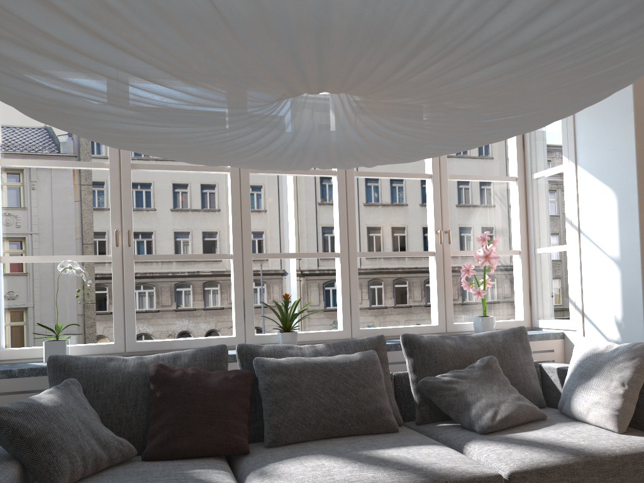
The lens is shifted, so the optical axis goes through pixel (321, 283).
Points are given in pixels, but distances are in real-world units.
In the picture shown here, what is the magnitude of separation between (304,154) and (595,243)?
8.94 ft

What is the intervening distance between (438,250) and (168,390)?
2.09m

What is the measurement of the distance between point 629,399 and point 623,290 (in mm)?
874

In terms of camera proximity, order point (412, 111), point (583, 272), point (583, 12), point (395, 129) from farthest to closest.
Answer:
point (583, 272)
point (395, 129)
point (412, 111)
point (583, 12)

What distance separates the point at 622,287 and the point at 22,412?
3.13m

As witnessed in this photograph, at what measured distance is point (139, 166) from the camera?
324cm

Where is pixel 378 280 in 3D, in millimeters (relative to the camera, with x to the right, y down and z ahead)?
(5384, -241, 53197)

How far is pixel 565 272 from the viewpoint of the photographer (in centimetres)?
5242

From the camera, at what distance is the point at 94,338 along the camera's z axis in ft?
182

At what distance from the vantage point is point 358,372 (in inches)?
108

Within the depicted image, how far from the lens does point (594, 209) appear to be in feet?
11.2

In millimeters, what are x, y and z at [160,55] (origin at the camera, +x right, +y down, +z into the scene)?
(-221, -312, 763)

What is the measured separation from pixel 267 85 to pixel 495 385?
2389mm

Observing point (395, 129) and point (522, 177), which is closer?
point (395, 129)

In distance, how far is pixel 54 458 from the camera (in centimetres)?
202

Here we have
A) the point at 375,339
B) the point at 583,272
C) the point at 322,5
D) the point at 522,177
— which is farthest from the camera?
the point at 522,177

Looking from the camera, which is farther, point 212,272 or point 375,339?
point 212,272

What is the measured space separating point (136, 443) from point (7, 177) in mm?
61095

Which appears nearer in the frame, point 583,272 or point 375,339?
point 375,339

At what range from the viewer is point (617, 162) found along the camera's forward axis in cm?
325

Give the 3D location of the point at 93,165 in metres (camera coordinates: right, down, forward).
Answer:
(-1.30, -0.67, 3.16)

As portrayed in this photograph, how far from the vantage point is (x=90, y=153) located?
182ft

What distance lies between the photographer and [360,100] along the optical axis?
1.12 metres
